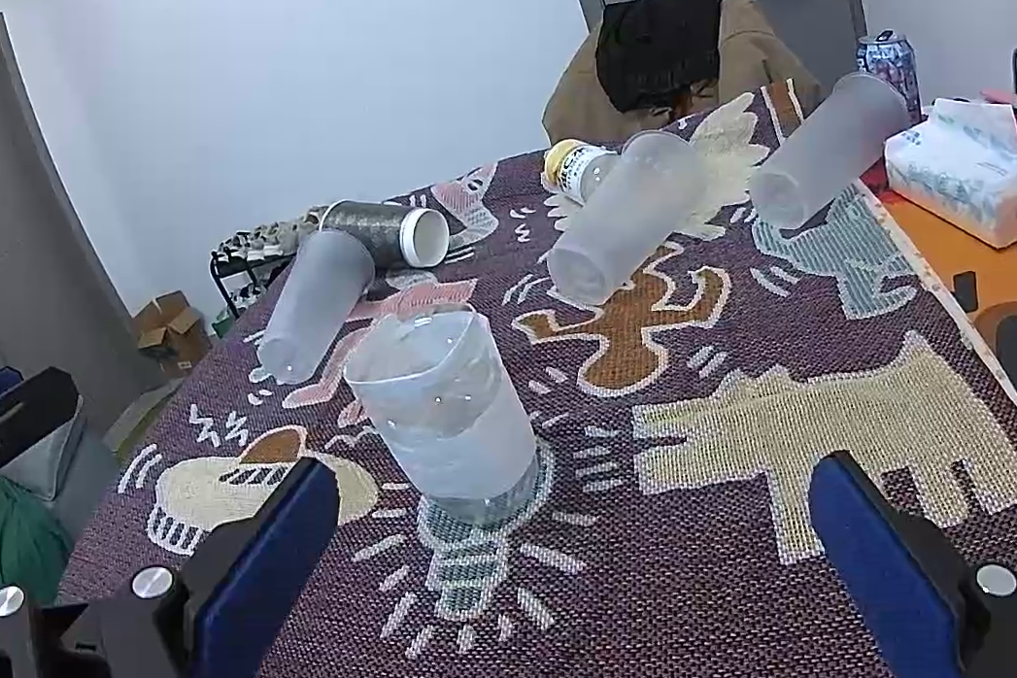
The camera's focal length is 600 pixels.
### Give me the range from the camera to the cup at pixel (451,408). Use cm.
25.2 cm

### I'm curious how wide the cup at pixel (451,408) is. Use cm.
6.7 cm

